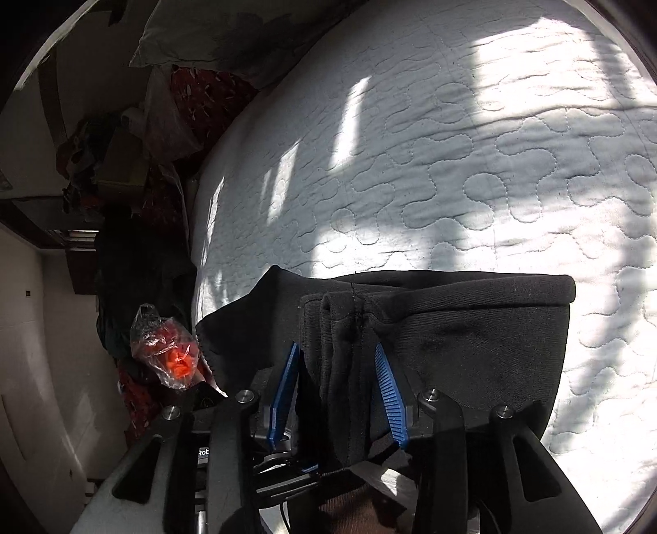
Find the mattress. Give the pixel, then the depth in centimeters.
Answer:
(452, 164), 11.5 centimeters

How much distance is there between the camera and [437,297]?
0.366 ft

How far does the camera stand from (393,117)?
0.14 metres

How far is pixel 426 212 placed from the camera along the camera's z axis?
0.424 feet

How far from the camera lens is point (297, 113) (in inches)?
9.22

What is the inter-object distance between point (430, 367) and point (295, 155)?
0.718 ft

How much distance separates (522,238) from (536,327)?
1.63 inches

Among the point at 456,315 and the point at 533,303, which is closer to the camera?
the point at 533,303

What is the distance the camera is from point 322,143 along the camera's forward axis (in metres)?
0.19

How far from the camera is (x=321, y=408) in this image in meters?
0.11

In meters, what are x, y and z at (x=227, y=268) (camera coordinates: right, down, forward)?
(-0.159, -0.020, 0.353)

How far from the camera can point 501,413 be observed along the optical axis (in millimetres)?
61

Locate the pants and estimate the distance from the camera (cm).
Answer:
(472,329), 10.2 cm

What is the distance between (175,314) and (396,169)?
63.7 cm

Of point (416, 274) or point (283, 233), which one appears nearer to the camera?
point (416, 274)

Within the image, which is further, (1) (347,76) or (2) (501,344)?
(1) (347,76)

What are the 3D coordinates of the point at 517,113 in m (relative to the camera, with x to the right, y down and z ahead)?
(0.094, -0.087, 0.083)

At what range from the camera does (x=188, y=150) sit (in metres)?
0.55

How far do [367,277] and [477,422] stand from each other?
3.91 inches
